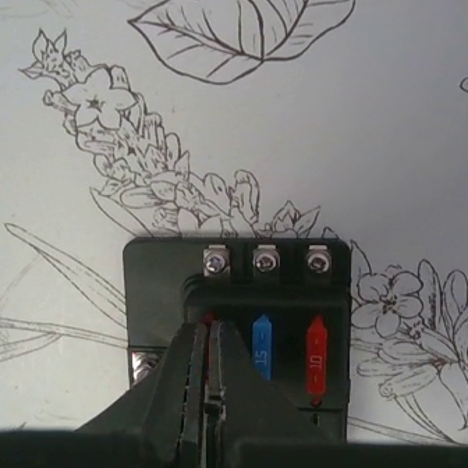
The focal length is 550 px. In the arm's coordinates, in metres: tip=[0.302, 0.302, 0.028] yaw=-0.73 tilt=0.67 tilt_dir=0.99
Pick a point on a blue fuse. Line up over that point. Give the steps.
Blue fuse: at (262, 323)
Where the gripper would land: (207, 307)
Gap right in the image ~ 0.018 m
Gap up in the image ~ 0.000 m
Image right, in the arm's axes = (cos(yaw), sin(yaw)) = (cos(-0.73), sin(-0.73)) = (0.745, -0.667)
Image up, in the arm's axes = (-sin(yaw), cos(yaw)) = (0.667, 0.745)
Move = gap right * image right + gap up * image up = 0.018 * (0.745, -0.667) + 0.000 * (0.667, 0.745) = (0.013, -0.012) m
New position = tip + move = (0.302, 0.302) + (0.013, -0.012) = (0.315, 0.290) m
Distance to move = sqrt(0.013**2 + (-0.012)**2) = 0.018 m
Lined up already (within 0.02 m)? 0.018 < 0.02, so yes
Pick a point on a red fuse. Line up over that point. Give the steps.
Red fuse: at (315, 330)
Where the gripper would land: (207, 307)
Gap right in the image ~ 0.033 m
Gap up in the image ~ -0.001 m
Image right, in the arm's axes = (cos(yaw), sin(yaw)) = (cos(-0.73), sin(-0.73)) = (0.745, -0.667)
Image up, in the arm's axes = (-sin(yaw), cos(yaw)) = (0.667, 0.745)
Move = gap right * image right + gap up * image up = 0.033 * (0.745, -0.667) + (-0.001) * (0.667, 0.745) = (0.024, -0.023) m
New position = tip + move = (0.302, 0.302) + (0.024, -0.023) = (0.326, 0.279) m
Distance to move = sqrt(0.024**2 + (-0.023)**2) = 0.033 m
Lined up already (within 0.02 m)? 0.033 >= 0.02, so no
